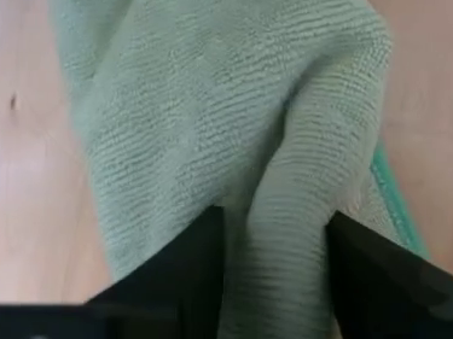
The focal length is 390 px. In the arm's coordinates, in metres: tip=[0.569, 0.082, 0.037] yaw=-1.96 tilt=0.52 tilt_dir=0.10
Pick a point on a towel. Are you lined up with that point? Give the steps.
Towel: at (294, 173)
Going straight down, the gripper lands at: (268, 238)
Offset right in the image ≈ 0.008 m
Offset up in the image ≈ 0.017 m
Image right, in the arm's axes = (cos(yaw), sin(yaw)) = (cos(-1.96), sin(-1.96)) = (-0.379, -0.925)
Image up, in the arm's axes = (-sin(yaw), cos(yaw)) = (0.925, -0.379)
Move = offset right · image right + offset up · image up = 0.008 · (-0.379, -0.925) + 0.017 · (0.925, -0.379) = (0.013, -0.014) m
Goal = tip + move = (0.569, 0.082) + (0.013, -0.014) = (0.582, 0.068) m
Distance to move = √(0.013² + (-0.014)²) = 0.019 m
Lined up (within 0.02 m)? 0.019 < 0.02, so yes
